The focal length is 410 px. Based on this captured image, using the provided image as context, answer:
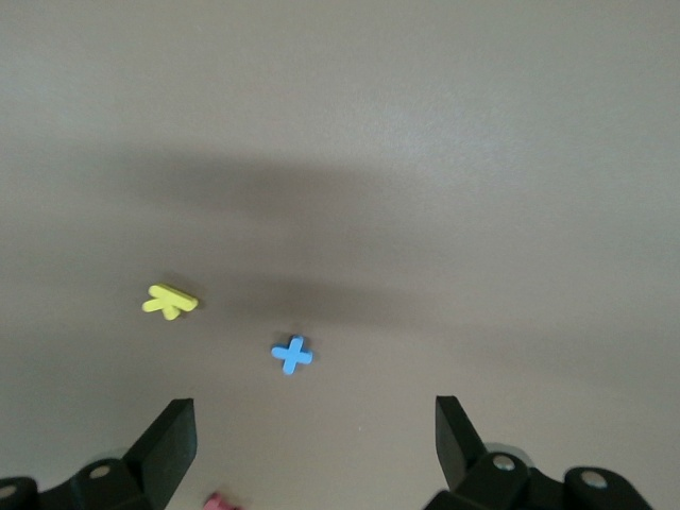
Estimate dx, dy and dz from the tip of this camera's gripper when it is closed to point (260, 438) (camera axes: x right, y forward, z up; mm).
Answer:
(-54, 162, -85)

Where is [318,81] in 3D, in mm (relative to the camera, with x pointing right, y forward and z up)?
(-16, 265, 114)

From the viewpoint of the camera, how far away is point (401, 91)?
0.265m

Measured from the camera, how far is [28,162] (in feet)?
0.927

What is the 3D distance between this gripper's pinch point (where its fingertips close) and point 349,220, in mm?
149

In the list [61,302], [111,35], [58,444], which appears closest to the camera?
[111,35]

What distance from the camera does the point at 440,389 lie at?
0.312 m

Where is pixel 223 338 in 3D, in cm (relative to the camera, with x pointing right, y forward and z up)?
(-8.9, 30.8, -6.1)

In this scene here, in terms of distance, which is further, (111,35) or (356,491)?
(356,491)

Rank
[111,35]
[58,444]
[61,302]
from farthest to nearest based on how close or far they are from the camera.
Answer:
[58,444], [61,302], [111,35]

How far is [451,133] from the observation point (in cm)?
27.0

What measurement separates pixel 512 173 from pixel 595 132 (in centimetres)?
5.8

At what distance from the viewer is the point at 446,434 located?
0.424 feet

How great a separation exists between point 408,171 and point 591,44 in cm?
13.7

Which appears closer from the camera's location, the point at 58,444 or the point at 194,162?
the point at 194,162

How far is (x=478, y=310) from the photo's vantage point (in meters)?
0.297

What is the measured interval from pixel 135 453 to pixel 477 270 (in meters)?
0.238

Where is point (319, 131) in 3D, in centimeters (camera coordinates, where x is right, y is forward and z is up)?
(-1.5, 27.3, 8.3)

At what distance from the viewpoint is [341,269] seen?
294 mm

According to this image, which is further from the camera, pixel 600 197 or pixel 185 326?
pixel 185 326

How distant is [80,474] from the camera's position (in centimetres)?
10.3

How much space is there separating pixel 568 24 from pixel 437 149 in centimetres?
10.9

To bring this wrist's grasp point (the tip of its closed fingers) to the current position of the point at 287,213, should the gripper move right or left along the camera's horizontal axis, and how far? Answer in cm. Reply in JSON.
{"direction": "left", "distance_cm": 2.7}

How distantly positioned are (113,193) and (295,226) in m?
0.130

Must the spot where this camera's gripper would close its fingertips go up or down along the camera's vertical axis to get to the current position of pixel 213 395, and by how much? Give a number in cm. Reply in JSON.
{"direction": "down", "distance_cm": 4.9}

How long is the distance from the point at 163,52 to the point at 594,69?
27.7 centimetres

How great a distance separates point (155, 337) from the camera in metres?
0.309
